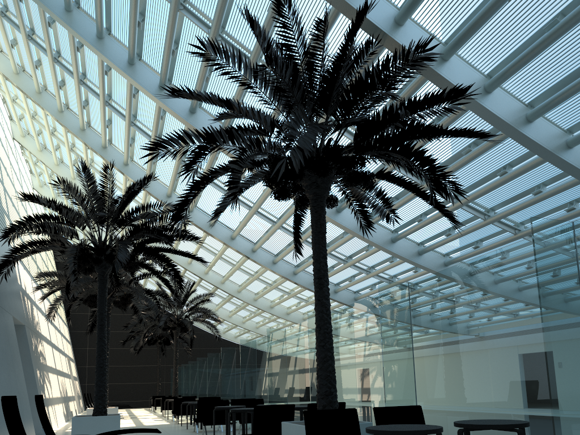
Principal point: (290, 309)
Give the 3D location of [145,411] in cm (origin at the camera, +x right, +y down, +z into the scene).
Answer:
(-849, 599, 2897)

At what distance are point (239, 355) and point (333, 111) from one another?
11360mm

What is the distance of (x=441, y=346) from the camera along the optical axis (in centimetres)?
659

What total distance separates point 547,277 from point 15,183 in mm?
20990

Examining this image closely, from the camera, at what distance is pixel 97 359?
11618 millimetres

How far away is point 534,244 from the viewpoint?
452 centimetres

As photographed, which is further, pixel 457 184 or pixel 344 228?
pixel 344 228

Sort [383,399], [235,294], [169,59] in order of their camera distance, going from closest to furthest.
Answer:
[383,399], [169,59], [235,294]

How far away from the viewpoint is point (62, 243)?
452 inches

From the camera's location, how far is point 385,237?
1456 cm

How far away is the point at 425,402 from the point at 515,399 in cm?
169

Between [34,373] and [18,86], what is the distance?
1052cm

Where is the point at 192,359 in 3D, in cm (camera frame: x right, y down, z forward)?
(-726, 376, 3669)

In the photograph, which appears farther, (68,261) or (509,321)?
(68,261)

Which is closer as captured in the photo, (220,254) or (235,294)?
(220,254)

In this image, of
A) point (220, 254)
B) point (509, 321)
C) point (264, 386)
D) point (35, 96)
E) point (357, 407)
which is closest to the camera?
point (509, 321)

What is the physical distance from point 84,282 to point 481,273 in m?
13.5

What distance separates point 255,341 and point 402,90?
8.35m

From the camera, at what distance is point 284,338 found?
12.6 meters

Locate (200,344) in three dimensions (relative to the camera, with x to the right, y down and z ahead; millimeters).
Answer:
(-6701, 2606, 37091)

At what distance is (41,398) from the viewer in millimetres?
8706

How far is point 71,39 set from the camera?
1349 centimetres

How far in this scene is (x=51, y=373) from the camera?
18.9 m
